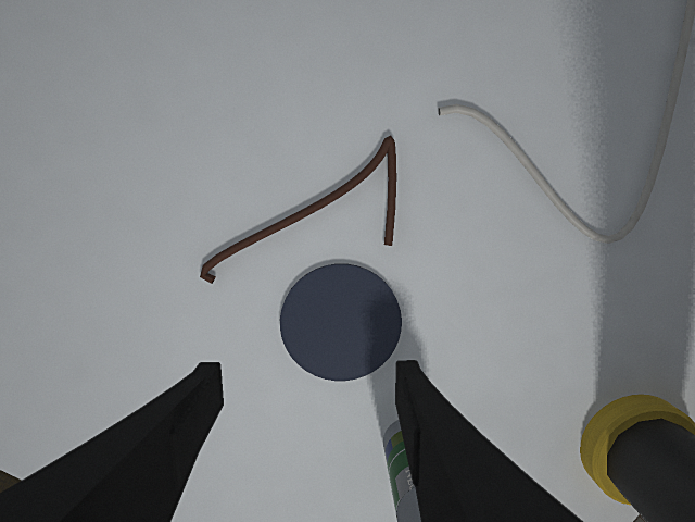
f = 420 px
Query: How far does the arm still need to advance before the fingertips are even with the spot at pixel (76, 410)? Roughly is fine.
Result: 0.20 m
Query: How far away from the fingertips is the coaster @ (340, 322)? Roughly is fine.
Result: 0.21 m
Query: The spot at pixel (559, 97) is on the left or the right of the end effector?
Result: Right
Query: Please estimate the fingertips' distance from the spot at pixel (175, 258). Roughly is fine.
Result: 0.23 m
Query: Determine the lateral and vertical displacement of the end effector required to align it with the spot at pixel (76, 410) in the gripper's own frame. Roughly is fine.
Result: Left 0.20 m and down 0.13 m
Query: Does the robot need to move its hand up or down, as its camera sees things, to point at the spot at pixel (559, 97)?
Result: Up
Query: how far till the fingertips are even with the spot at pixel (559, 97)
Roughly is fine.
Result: 0.21 m
